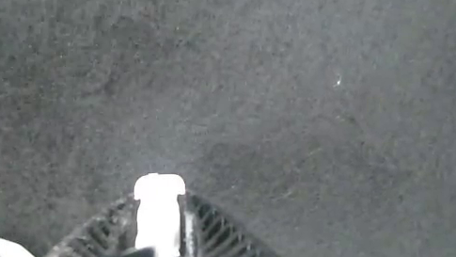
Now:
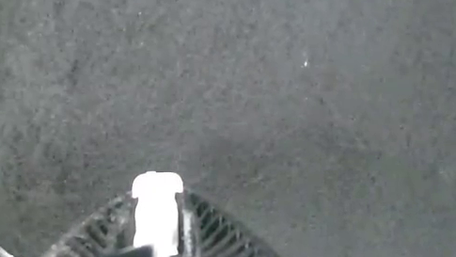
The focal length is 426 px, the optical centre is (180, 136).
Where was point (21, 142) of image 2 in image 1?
[54, 150]
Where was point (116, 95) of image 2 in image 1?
[150, 107]
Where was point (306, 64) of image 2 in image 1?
[339, 83]
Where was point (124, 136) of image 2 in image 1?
[156, 147]
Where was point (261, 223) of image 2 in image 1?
[288, 238]
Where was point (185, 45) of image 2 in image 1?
[221, 61]
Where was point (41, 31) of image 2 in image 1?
[81, 43]
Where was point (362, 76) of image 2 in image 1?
[394, 96]
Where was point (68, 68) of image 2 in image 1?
[104, 80]
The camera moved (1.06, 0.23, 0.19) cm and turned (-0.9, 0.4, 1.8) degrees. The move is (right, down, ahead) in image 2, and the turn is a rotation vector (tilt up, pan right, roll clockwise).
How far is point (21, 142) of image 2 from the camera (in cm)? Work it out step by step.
In image 1: (54, 150)
Lens distortion: small
With the camera's turn undone = (54, 150) rotated by (0.9, -0.4, -1.8) degrees = (51, 147)
Disparity in x = 51 - 21 = 30 px
Pixels from centre = 51 - 180 = -129 px
Depth = (focal length · move right - pixels from centre · move ahead) / disparity = (426 · 1.06 - (-129) · 0.19) / 30 = (451.56 - (-24.51)) / 30 = 476.07 / 30 = 15.9 cm
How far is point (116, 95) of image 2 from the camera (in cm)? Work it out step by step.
In image 1: (150, 107)
Lens distortion: small
With the camera's turn undone = (150, 107) rotated by (0.9, -0.4, -1.8) degrees = (146, 101)
Disparity in x = 146 - 116 = 30 px
Pixels from centre = 146 - 180 = -34 px
Depth = (focal length · move right - pixels from centre · move ahead) / disparity = (426 · 1.06 - (-34) · 0.19) / 30 = (451.56 - (-6.46)) / 30 = 458.02 / 30 = 15.3 cm
